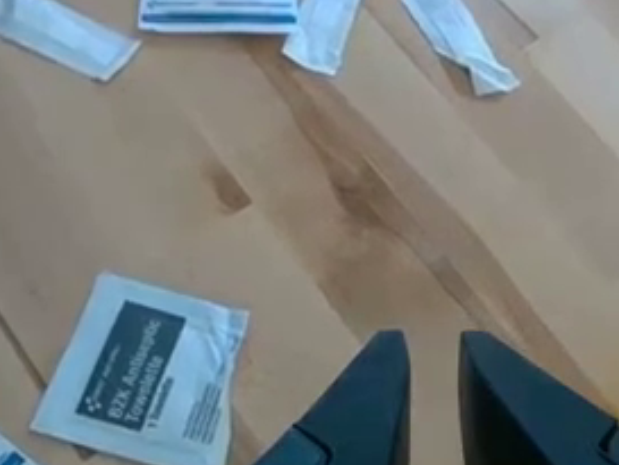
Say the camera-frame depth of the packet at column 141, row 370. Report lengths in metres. 0.226 meters.
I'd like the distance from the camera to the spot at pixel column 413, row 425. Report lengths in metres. 0.226 meters.
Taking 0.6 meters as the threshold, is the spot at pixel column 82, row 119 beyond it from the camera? No.
